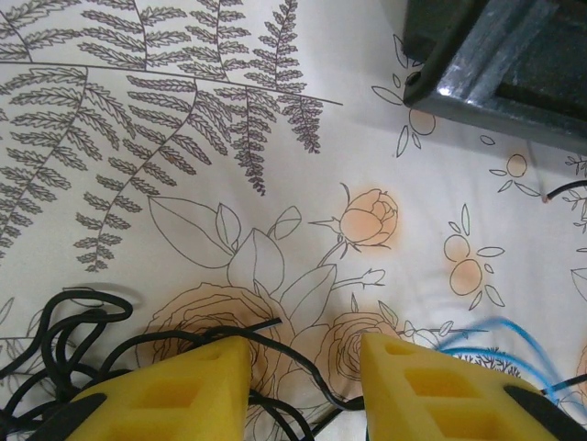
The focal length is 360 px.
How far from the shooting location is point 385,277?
0.107m

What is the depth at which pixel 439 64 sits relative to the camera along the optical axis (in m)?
0.072

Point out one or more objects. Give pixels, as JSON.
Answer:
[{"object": "dark wires", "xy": [54, 335]}]

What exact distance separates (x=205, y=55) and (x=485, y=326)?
118mm

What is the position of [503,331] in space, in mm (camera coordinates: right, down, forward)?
(69, 37, 118)

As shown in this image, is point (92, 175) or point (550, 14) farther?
point (92, 175)

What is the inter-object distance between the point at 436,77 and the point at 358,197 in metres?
0.040

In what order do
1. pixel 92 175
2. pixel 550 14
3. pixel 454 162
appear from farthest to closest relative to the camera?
pixel 454 162
pixel 92 175
pixel 550 14

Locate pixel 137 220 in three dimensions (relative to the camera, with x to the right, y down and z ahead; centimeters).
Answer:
(-3.9, 0.0, 8.8)

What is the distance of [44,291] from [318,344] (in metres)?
0.070

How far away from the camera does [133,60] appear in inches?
3.47

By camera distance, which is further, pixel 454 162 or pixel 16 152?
pixel 454 162

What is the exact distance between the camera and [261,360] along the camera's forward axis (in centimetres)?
9.6

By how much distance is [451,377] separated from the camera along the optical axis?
0.230ft

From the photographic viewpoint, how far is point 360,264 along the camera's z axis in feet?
0.342

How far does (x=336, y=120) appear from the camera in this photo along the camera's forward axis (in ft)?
0.336

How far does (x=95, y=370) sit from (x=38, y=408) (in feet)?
0.045

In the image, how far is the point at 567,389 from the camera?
0.126 m
